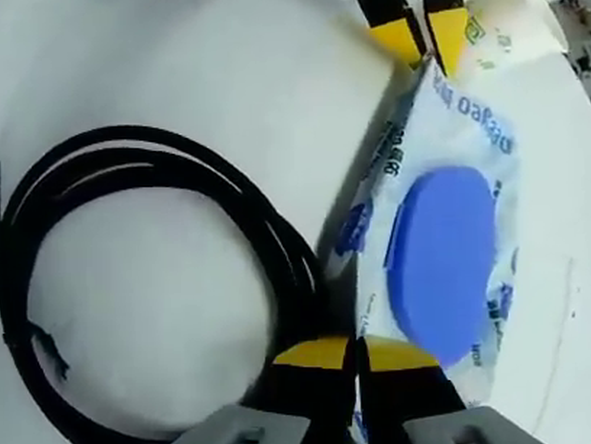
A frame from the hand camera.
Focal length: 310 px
The point at (275, 269) is at a depth of 11.5 cm.
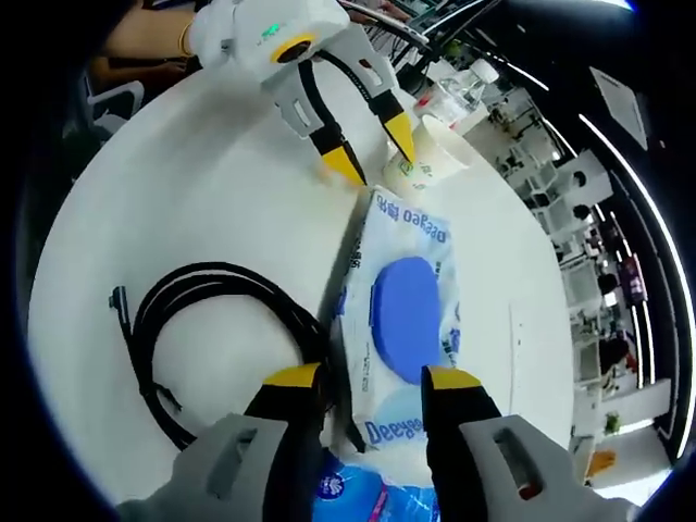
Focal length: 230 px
The point at (533, 185) is at a depth of 261.0 cm.
